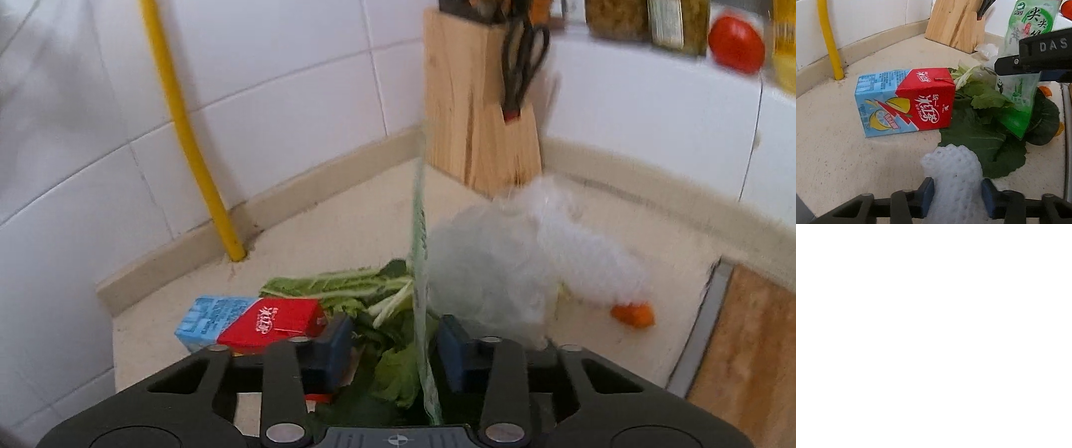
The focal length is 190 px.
In this image, the depth of the red-and-blue drink carton seen at 906,105 is roughly 19.8cm.
The distance from the camera to the dark green vegetable leaves seen at 981,140 comes out to 20.8cm.
The depth of the speckled beige counter seen at 818,140 is 20.5cm.
Of the spot at pixel 889,30 and the spot at pixel 934,104, the one nearer the lens is the spot at pixel 934,104.
Seen from the camera, the spot at pixel 949,59 lies further off than the spot at pixel 917,88 by about 21.9cm.
